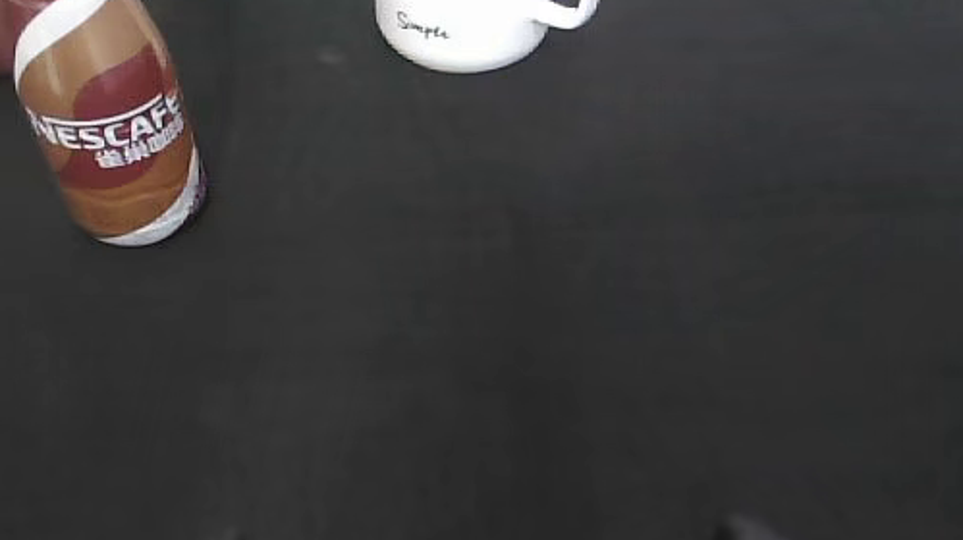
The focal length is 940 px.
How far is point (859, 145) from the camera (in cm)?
38.1
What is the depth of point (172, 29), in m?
0.436
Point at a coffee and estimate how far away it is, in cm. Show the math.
Location: (110, 122)
Endpoints: (39, 141), (175, 78)
Apparent size = sqrt((175 - 39)^2 + (141 - 78)^2) = 150 px
Real size: about 4.8 cm
Distance from the camera = focal length * real size / apparent size = 940 * 4.8 / 150 = 30.1 cm
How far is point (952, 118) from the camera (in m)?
0.389
